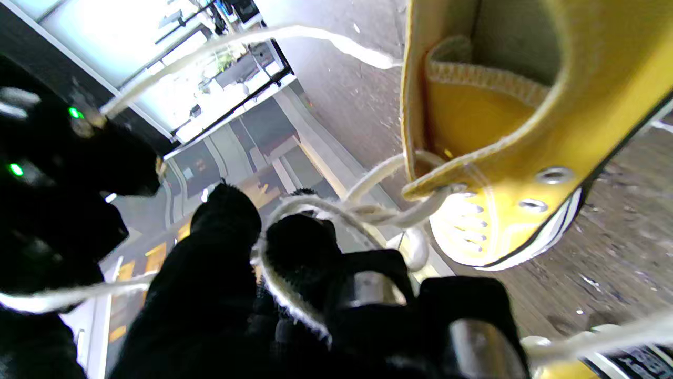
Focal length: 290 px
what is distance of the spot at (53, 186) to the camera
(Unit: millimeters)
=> 97
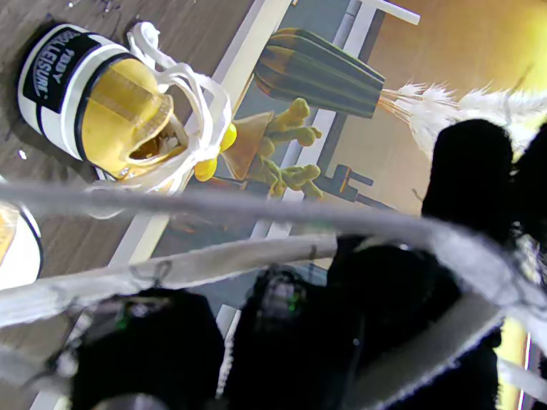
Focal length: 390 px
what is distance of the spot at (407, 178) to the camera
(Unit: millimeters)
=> 568
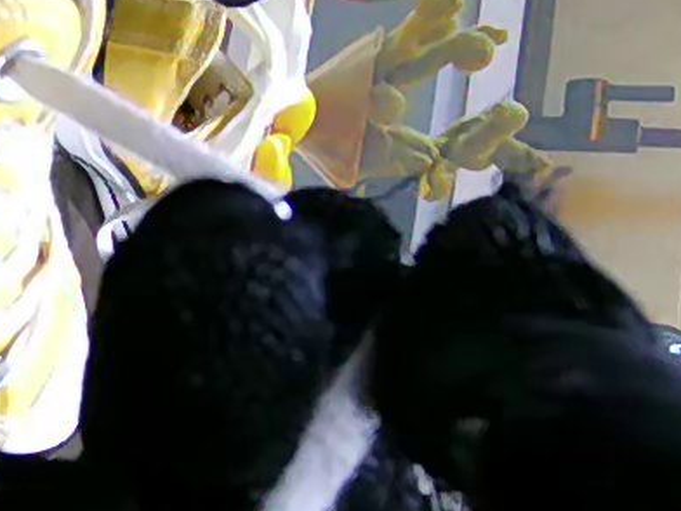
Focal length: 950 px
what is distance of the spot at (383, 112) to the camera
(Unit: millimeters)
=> 644
